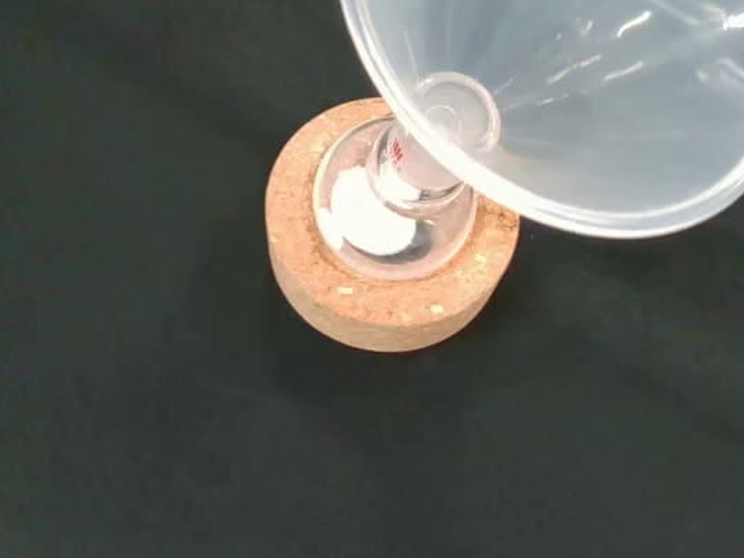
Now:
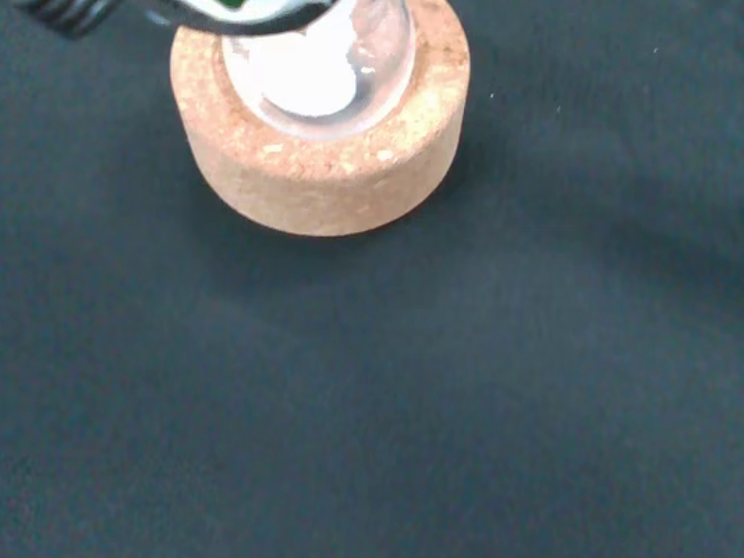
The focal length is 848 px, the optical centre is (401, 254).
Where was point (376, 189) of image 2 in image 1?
[425, 330]
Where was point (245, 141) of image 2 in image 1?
[323, 280]
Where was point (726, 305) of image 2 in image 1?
[701, 461]
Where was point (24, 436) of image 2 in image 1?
[114, 500]
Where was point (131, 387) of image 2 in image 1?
[203, 468]
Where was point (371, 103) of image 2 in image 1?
[431, 252]
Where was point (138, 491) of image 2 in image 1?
out of view
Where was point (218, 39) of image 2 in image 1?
[309, 180]
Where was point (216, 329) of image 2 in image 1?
[276, 425]
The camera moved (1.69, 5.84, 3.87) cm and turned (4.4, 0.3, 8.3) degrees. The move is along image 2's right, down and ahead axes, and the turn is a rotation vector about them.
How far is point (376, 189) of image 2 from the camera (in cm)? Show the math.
Match in image 1: (425, 330)
Lens distortion: small
With the camera's turn undone = (425, 330) rotated by (-4.4, -0.3, -8.3) degrees = (436, 392)
Parallax in y = 392 - 189 = 203 px
Pixels from centre = 392 - 254 = 138 px
Depth = (focal length · move down - pixels from centre · move ahead) / parallax = (848 · 5.84 - 138 · 3.87) / 203 = (4952.32 - 534.06) / 203 = 4418.26 / 203 = 21.8 cm
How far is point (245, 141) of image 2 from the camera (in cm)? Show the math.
Match in image 1: (323, 280)
Lens distortion: small
With the camera's turn undone = (323, 280) rotated by (-4.4, -0.3, -8.3) degrees = (327, 357)
Parallax in y = 357 - 141 = 216 px
Pixels from centre = 357 - 254 = 103 px
Depth = (focal length · move down - pixels from centre · move ahead) / parallax = (848 · 5.84 - 103 · 3.87) / 216 = (4952.32 - 398.61) / 216 = 4553.71 / 216 = 21.1 cm
